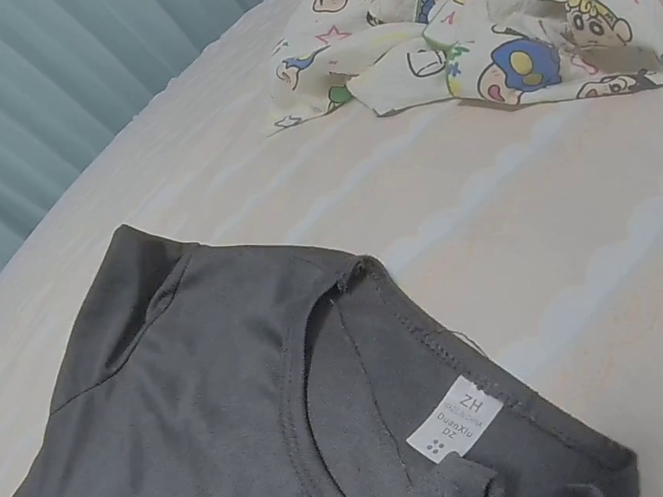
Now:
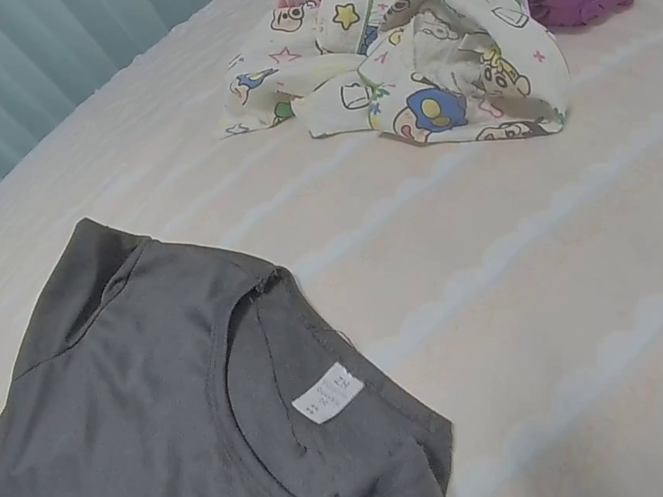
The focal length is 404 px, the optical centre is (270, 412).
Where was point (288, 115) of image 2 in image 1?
[346, 99]
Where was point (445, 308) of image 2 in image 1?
[596, 295]
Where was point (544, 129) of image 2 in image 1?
[651, 82]
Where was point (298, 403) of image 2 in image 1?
[414, 438]
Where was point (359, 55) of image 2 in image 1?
[418, 22]
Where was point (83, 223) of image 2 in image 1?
[121, 230]
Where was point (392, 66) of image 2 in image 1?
[465, 24]
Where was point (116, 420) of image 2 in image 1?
[165, 462]
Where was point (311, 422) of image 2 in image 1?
[432, 463]
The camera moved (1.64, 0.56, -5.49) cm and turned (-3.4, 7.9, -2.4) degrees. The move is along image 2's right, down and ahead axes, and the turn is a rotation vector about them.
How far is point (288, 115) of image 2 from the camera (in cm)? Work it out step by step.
In image 1: (346, 99)
Lens distortion: too large to triangulate
Depth ≈ 31.8 cm
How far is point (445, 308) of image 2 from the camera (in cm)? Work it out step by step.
In image 1: (596, 295)
Lens distortion: too large to triangulate
Depth ≈ 18.8 cm
